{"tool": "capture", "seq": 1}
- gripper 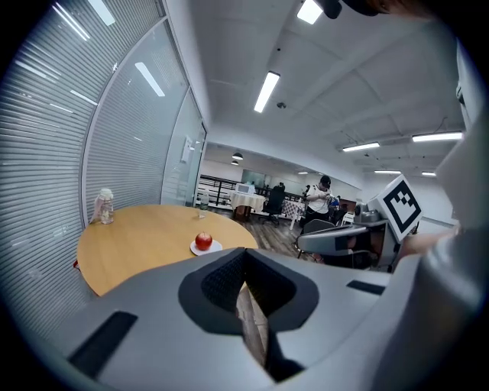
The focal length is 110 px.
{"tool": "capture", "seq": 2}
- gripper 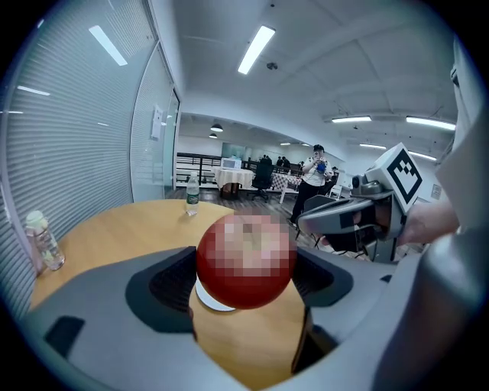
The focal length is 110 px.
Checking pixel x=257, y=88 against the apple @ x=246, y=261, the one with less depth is the apple @ x=246, y=261.
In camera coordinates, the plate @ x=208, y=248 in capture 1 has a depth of 49 centimeters.
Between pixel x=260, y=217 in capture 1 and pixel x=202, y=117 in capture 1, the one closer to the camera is pixel x=202, y=117 in capture 1.
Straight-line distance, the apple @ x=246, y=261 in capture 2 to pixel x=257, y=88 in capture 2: 405 centimeters.
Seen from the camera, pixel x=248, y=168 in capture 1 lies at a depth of 495 centimeters.
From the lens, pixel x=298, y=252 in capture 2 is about 7 centimeters away.
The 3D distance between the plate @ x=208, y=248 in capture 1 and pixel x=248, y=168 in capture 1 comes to 468 centimeters.
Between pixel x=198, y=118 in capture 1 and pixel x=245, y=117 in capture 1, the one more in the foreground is pixel x=198, y=118 in capture 1.
